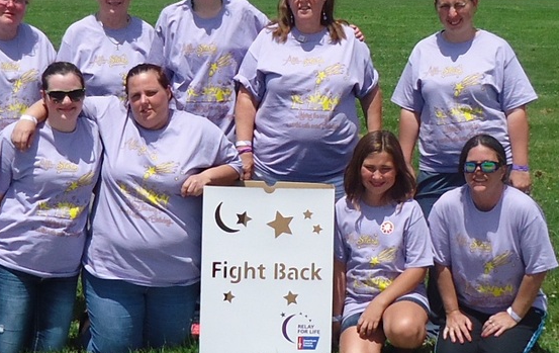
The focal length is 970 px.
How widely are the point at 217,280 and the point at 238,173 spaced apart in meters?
0.58

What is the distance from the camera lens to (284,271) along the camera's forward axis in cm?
500

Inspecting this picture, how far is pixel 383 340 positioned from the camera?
4926 millimetres

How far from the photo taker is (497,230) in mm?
4886

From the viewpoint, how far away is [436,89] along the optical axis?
515 cm

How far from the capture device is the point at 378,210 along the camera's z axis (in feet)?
16.4

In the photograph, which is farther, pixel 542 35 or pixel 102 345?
pixel 542 35

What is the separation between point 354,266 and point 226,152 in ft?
2.92

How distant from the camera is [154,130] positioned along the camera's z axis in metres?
4.95

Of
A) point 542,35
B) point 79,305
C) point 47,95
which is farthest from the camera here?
point 542,35

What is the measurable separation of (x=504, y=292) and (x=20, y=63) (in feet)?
9.09

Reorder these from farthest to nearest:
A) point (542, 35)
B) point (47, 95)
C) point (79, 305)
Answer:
point (542, 35), point (79, 305), point (47, 95)

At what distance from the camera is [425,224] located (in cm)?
494

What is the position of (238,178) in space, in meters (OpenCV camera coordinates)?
(-0.22, 0.01, 5.13)

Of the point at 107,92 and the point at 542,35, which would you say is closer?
the point at 107,92

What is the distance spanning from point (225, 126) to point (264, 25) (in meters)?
0.61

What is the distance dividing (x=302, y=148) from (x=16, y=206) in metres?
1.53

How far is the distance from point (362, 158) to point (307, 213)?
401 millimetres

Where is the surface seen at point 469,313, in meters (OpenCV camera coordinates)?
(0.98, 0.71, 5.05)

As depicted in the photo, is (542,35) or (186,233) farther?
(542,35)

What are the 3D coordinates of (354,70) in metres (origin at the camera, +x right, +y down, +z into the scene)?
(0.40, -0.57, 5.20)

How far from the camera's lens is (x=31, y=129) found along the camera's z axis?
4736 mm

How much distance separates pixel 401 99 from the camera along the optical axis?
5.38m
